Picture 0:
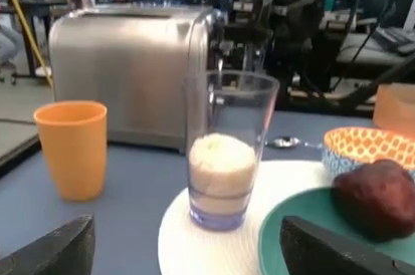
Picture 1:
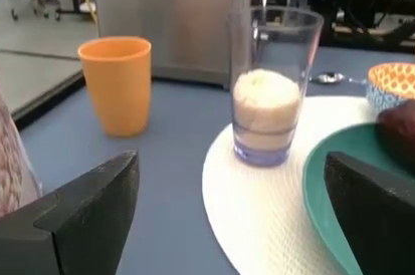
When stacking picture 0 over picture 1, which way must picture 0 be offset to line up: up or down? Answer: up
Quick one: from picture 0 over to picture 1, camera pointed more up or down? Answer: down
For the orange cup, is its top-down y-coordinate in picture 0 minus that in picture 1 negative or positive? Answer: positive
